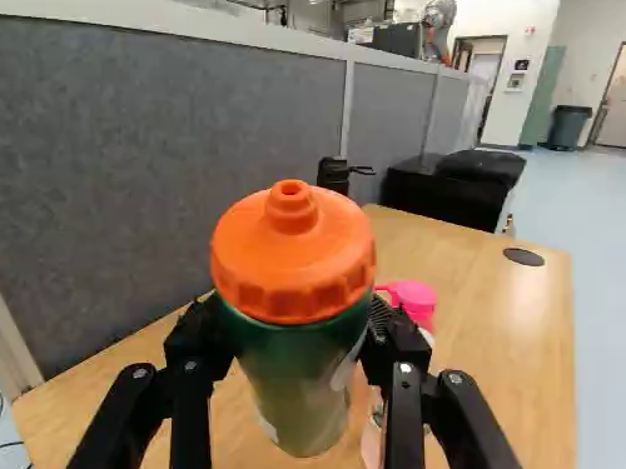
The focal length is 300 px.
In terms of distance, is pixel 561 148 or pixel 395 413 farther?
pixel 561 148

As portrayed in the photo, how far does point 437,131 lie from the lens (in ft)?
5.562

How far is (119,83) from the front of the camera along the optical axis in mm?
401

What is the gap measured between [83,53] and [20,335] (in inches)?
14.61

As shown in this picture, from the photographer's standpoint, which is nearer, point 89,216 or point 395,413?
point 395,413

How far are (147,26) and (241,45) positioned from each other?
0.179 meters

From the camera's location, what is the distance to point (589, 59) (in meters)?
5.130

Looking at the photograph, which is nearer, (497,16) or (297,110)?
(297,110)

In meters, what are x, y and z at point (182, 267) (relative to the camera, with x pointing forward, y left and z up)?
(0.570, 0.256, -0.064)

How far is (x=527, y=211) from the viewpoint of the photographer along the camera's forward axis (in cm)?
311.7

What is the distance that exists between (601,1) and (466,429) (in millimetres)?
7554

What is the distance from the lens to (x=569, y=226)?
2.801 metres

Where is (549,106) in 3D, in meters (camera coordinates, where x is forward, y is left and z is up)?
(5.478, -4.195, 2.274)

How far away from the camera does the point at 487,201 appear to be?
1.044 meters

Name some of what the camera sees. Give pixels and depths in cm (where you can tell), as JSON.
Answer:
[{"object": "green bottle", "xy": [306, 394]}, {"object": "grey partition", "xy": [137, 163], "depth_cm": 45.2}]

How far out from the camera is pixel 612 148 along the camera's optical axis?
5.621 metres

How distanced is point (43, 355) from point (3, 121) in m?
0.321

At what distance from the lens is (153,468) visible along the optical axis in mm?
318
